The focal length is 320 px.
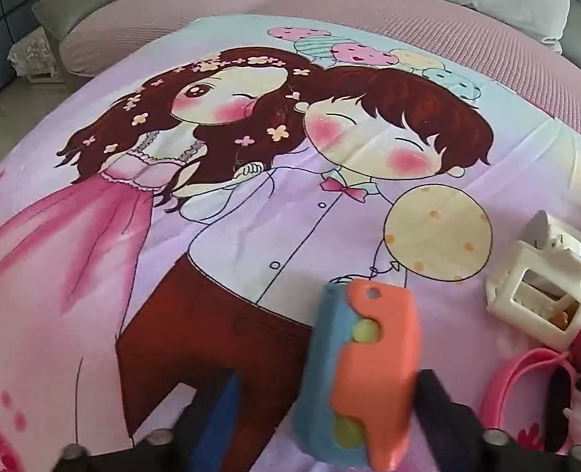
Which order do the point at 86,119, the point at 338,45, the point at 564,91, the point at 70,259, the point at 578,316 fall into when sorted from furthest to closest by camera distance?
1. the point at 564,91
2. the point at 338,45
3. the point at 86,119
4. the point at 70,259
5. the point at 578,316

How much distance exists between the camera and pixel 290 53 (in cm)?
25.9

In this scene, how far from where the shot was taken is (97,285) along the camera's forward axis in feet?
0.45

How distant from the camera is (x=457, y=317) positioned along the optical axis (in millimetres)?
128

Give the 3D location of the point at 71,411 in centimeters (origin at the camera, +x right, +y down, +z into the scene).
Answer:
(-10.3, 7.2, 10.3)

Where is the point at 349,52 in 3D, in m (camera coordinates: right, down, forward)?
(0.050, -0.179, 0.267)

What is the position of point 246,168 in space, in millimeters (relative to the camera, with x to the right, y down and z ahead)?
(-25, -39, 181)

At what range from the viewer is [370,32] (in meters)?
0.34

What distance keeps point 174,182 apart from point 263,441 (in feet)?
0.47

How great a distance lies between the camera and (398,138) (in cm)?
19.2

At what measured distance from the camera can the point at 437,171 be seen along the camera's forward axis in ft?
0.58

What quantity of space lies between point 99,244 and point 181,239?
0.163 feet

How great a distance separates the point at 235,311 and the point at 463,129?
0.651 feet

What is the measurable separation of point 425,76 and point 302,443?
292mm

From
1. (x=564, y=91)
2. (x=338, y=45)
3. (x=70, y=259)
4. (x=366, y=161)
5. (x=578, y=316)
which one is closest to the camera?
(x=578, y=316)

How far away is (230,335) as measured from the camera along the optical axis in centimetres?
12.6

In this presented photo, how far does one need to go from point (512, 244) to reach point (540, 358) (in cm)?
7.1

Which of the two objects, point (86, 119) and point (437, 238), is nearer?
point (437, 238)

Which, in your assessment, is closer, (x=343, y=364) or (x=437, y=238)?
(x=343, y=364)

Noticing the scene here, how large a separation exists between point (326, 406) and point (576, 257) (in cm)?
12.2

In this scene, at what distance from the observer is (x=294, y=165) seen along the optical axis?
18.2cm

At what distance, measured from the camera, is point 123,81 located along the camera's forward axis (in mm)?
258
